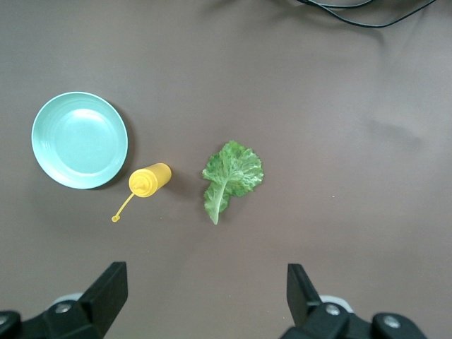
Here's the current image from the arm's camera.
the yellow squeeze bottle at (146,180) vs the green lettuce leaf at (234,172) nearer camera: yellow squeeze bottle
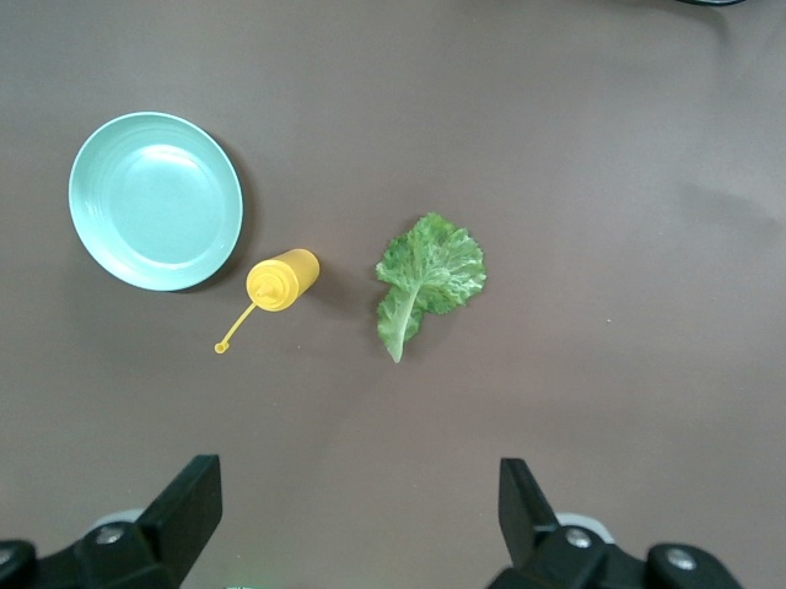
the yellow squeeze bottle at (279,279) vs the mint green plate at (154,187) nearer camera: yellow squeeze bottle
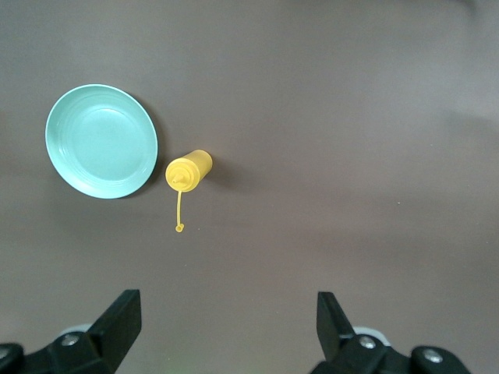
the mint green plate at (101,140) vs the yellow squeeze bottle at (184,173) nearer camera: yellow squeeze bottle
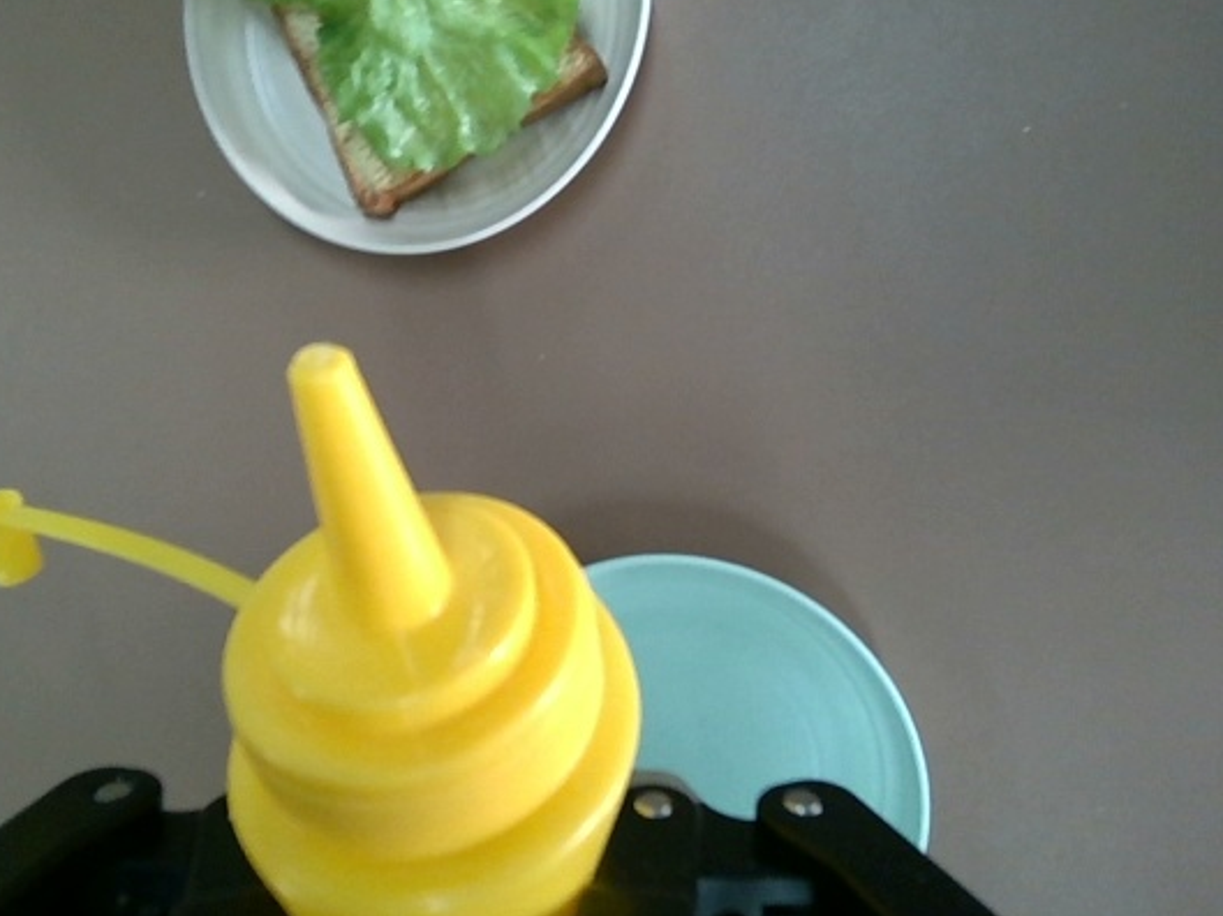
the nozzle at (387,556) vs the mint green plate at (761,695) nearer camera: nozzle
